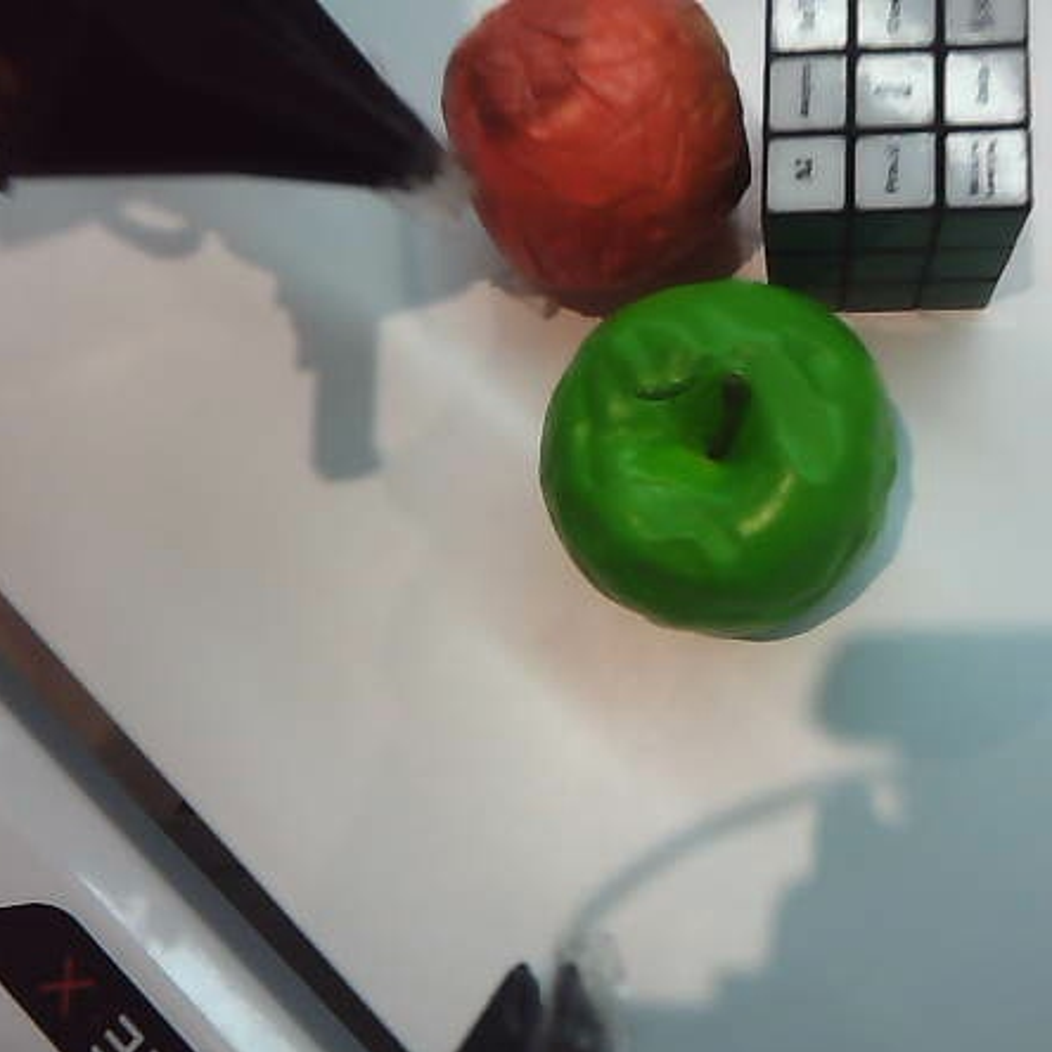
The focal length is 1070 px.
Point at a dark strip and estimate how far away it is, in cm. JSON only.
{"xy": [169, 809], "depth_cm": 29.4}
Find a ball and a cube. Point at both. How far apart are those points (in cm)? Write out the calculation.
Ball: at (595, 143), depth ≈ 22.9 cm
Cube: at (896, 148), depth ≈ 23.2 cm
Gap in the image plane ≈ 6.4 cm
Depth gap = 23.2 - 22.9 = 0.3 cm
Straight-line distance = √(gap in the image plane² + depth gap²) = √(6.4² + 0.3²) = 6.4 cm
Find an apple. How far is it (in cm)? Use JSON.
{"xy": [721, 453], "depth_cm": 22.2}
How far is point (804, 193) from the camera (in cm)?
23.4
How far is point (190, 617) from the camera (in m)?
0.300
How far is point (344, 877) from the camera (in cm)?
28.4
